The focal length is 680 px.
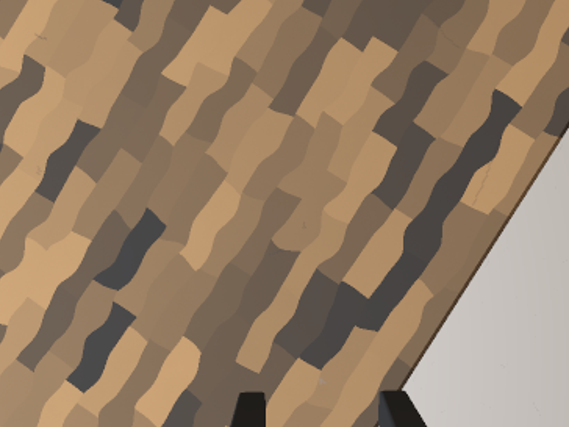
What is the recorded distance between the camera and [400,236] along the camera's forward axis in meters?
0.274

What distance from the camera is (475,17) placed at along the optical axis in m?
0.267

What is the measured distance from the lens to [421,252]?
0.898 feet

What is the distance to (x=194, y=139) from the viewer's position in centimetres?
27.7

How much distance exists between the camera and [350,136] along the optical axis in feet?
0.896

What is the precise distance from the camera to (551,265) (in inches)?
39.13

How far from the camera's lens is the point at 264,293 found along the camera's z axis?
0.914ft

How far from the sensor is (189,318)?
281 mm

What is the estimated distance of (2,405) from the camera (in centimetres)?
28.8
